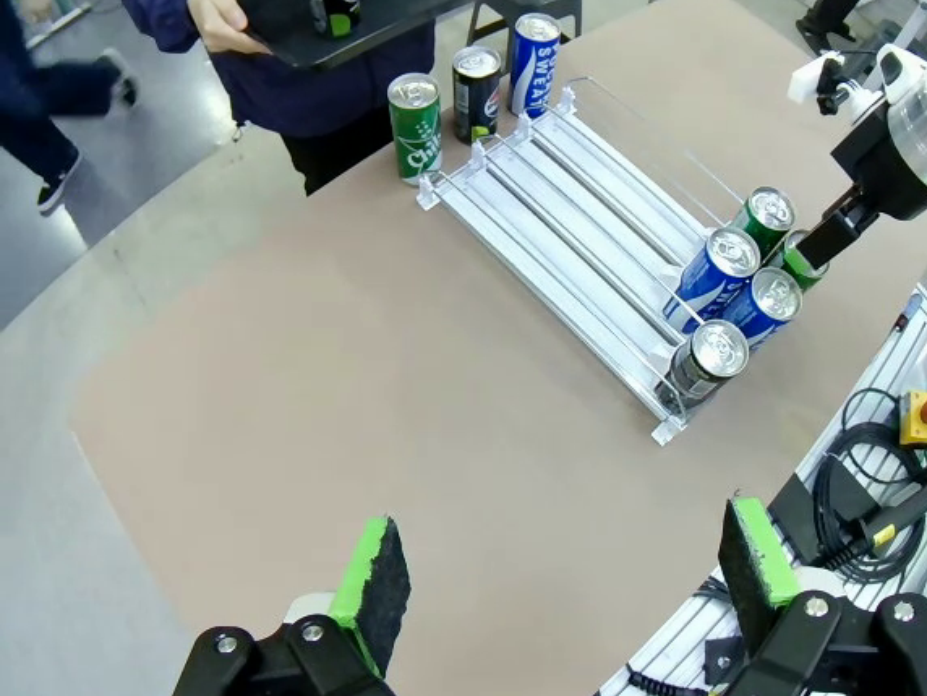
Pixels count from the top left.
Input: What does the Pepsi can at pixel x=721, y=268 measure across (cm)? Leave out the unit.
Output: 4.8
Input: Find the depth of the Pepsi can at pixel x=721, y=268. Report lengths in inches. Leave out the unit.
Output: 19.3
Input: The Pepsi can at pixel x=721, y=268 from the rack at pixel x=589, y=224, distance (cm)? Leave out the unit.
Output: 20.2
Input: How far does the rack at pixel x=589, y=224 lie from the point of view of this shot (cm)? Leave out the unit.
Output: 65.1
